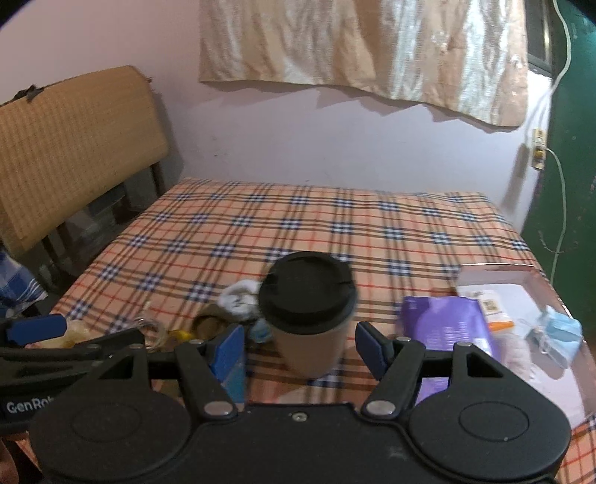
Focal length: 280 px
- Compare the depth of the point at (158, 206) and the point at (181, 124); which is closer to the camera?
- the point at (158, 206)
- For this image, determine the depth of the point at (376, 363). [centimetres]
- 10.0 centimetres
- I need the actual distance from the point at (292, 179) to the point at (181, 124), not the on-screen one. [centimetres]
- 57.9 centimetres
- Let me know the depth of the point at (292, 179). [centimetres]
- 113.9 centimetres
